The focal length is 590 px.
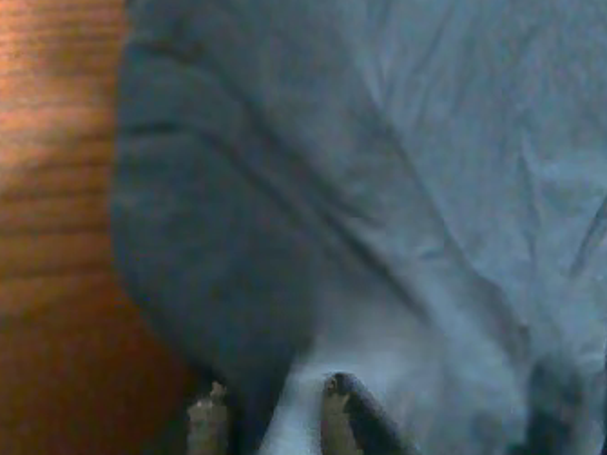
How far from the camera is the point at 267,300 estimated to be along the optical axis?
0.223 m

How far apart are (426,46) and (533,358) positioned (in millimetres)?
136

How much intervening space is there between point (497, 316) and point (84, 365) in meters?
0.164

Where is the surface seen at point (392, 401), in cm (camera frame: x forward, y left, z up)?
(23.9, -3.5, -6.9)

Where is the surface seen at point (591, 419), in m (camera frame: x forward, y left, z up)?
(0.258, -0.122, -0.081)

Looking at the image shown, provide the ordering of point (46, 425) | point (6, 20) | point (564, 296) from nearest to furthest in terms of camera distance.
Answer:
point (6, 20) < point (46, 425) < point (564, 296)

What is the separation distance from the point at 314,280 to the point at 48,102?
0.116 metres

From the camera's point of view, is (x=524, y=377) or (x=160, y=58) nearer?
(x=160, y=58)

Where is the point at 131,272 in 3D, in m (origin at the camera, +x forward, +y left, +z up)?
(0.217, 0.064, -0.017)

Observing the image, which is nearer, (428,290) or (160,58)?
(160,58)

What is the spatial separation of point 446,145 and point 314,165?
2.05 inches

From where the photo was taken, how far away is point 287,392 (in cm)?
22.6

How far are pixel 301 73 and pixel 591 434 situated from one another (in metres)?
0.193

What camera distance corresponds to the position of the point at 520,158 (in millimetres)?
234

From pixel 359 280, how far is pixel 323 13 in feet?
0.327

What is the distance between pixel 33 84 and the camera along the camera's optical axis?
0.199m

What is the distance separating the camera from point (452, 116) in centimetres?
22.5

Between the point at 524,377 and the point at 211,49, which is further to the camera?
the point at 524,377

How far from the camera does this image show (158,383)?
0.754 ft

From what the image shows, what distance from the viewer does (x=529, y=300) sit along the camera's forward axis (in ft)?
0.816

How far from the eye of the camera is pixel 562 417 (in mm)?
257

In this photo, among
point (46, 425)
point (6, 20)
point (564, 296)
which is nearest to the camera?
point (6, 20)

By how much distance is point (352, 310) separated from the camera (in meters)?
0.229
